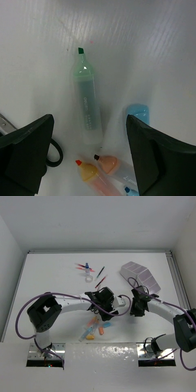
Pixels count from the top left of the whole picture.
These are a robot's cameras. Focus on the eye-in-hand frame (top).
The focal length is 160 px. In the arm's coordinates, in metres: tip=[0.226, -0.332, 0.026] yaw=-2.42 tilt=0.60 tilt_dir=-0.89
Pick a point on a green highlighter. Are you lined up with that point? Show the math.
Green highlighter: at (88, 107)
Going straight down, the gripper lands at: (89, 110)
Gap right in the image ≈ -0.001 m
Gap up in the image ≈ 0.003 m
Image right, in the arm's axes = (cos(yaw), sin(yaw)) = (cos(-2.42), sin(-2.42)) = (-0.751, -0.661)
Image up, in the arm's axes = (-sin(yaw), cos(yaw)) = (0.661, -0.751)
Move = gap right * image right + gap up * image up = -0.001 * (-0.751, -0.661) + 0.003 * (0.661, -0.751) = (0.003, -0.002) m
New position = tip + move = (0.226, -0.332) + (0.003, -0.002) = (0.229, -0.334) m
Length of the move = sqrt(0.003^2 + (-0.002)^2) = 0.004 m
Lined up (within 0.02 m)? 0.004 < 0.02, so yes
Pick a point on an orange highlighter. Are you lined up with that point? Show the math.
Orange highlighter: at (107, 162)
Going straight down, the gripper lands at: (89, 110)
Gap right in the image ≈ 0.021 m
Gap up in the image ≈ -0.067 m
Image right, in the arm's axes = (cos(yaw), sin(yaw)) = (cos(-2.42), sin(-2.42)) = (-0.751, -0.661)
Image up, in the arm's axes = (-sin(yaw), cos(yaw)) = (0.661, -0.751)
Move = gap right * image right + gap up * image up = 0.021 * (-0.751, -0.661) + (-0.067) * (0.661, -0.751) = (-0.060, 0.036) m
New position = tip + move = (0.226, -0.332) + (-0.060, 0.036) = (0.166, -0.296) m
Length of the move = sqrt((-0.060)^2 + 0.036^2) = 0.070 m
Lined up (within 0.02 m)? 0.070 >= 0.02, so no
